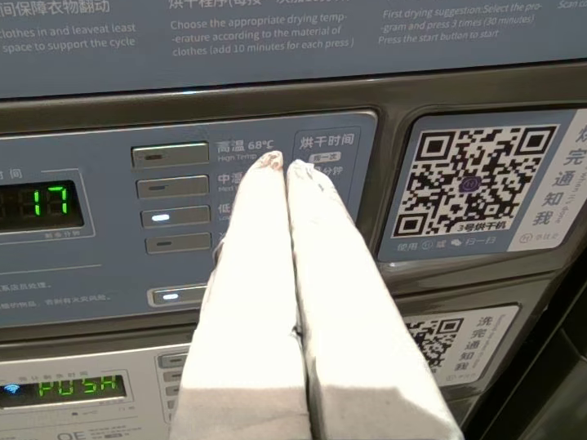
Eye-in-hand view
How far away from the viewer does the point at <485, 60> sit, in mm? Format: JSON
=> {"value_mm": 238}
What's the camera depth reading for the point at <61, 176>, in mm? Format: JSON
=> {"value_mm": 226}
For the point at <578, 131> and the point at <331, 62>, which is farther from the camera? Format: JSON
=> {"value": "point at <578, 131>"}
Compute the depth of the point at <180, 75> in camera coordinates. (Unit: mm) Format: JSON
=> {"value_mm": 208}
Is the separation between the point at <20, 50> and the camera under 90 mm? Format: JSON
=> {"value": false}
